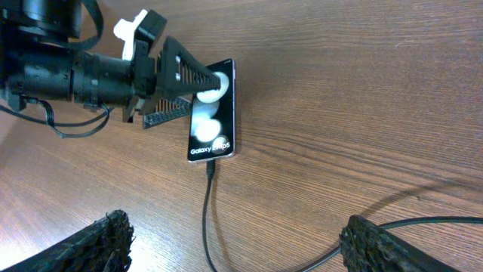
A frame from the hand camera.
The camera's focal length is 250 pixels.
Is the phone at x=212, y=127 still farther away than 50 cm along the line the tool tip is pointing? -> Nope
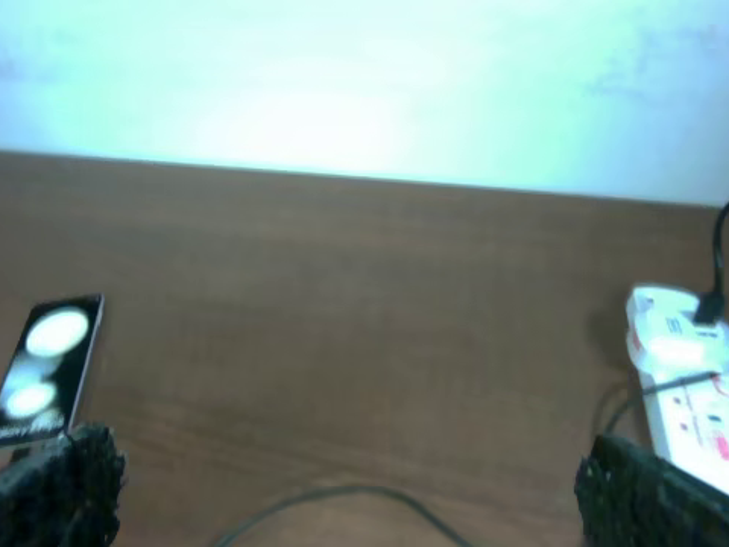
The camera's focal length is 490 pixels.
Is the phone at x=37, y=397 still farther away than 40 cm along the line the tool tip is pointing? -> Nope
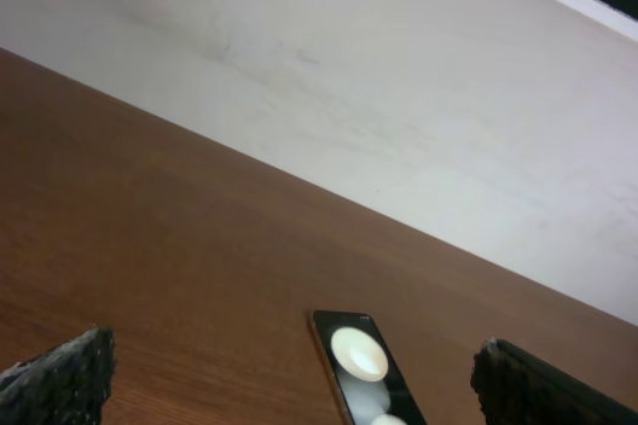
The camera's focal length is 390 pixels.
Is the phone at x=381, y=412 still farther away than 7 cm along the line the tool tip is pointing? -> Yep
